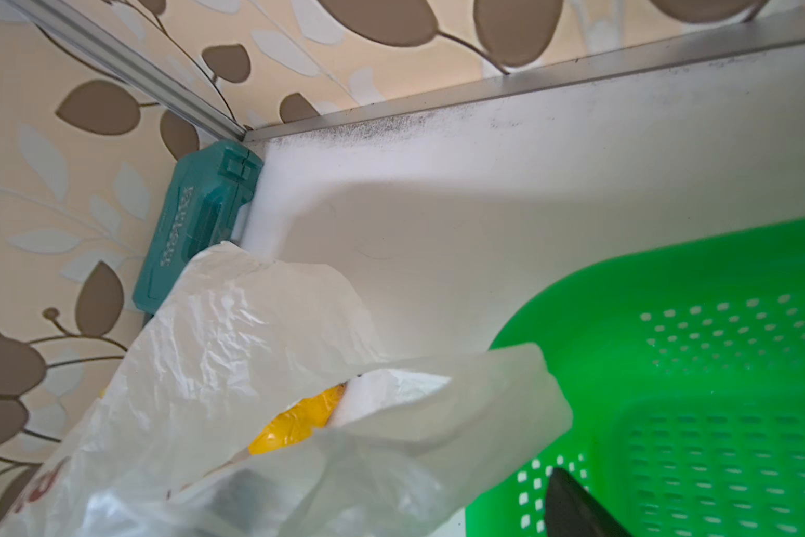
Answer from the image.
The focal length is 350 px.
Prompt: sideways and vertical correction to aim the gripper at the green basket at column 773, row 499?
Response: 16.2 centimetres right; 5.3 centimetres down

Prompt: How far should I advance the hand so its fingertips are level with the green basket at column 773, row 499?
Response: 3.6 centimetres

